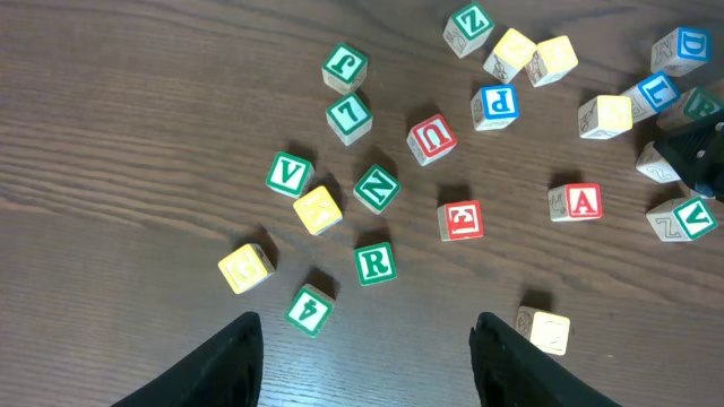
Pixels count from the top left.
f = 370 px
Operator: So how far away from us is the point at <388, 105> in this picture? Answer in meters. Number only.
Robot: 0.345
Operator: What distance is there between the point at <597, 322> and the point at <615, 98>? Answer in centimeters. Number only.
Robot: 19.8
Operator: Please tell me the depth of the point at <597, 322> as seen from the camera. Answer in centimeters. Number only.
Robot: 32.4
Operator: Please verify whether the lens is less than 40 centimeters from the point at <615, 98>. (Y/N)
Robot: Y
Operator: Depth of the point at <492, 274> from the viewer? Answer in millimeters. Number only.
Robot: 327
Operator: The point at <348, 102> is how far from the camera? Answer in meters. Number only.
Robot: 0.313
